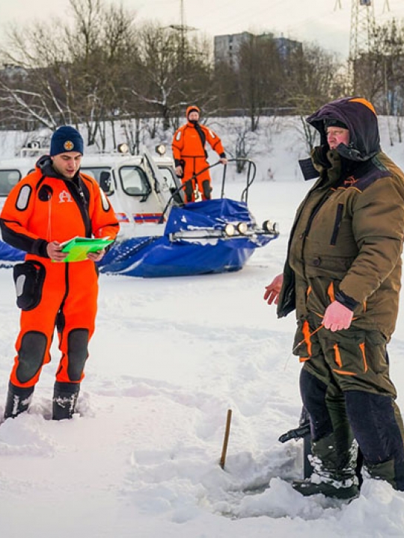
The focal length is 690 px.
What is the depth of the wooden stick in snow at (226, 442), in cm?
335.5
